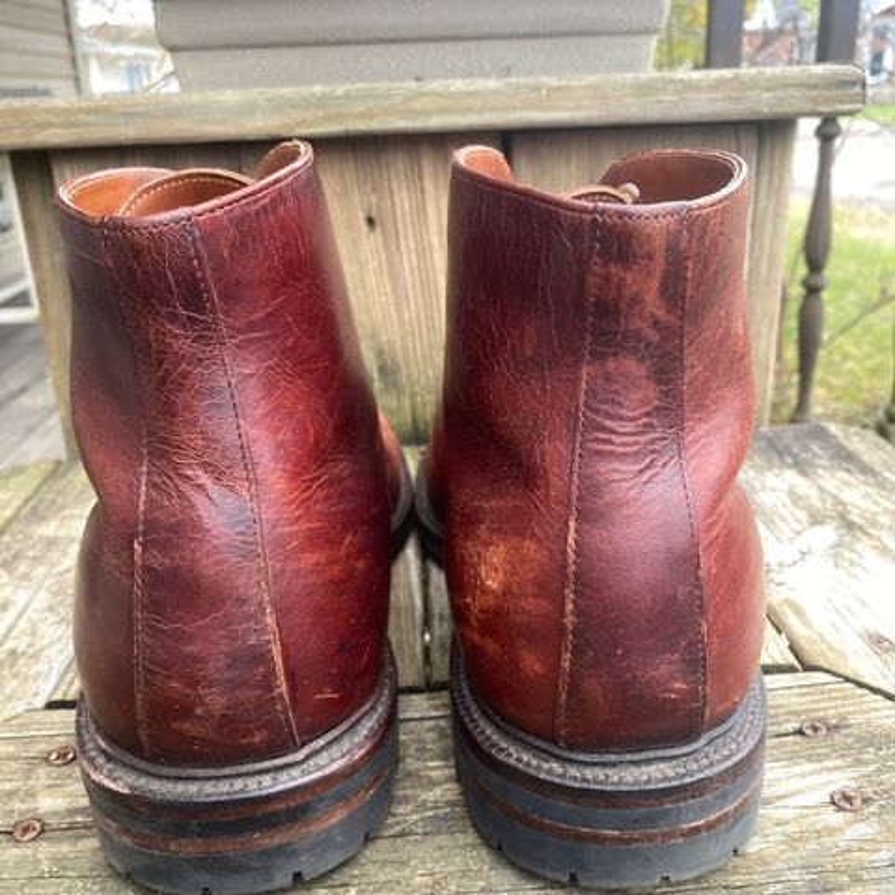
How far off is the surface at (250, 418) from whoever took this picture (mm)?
341 millimetres from the camera.
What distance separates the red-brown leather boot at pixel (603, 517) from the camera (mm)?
337 millimetres or so.
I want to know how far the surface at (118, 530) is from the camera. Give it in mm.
Depth: 344 millimetres.
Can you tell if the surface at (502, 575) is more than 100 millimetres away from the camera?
yes
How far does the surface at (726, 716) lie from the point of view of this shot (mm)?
Estimated at 353 millimetres.
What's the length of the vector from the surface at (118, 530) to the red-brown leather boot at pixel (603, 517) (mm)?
It comes to 122 millimetres.
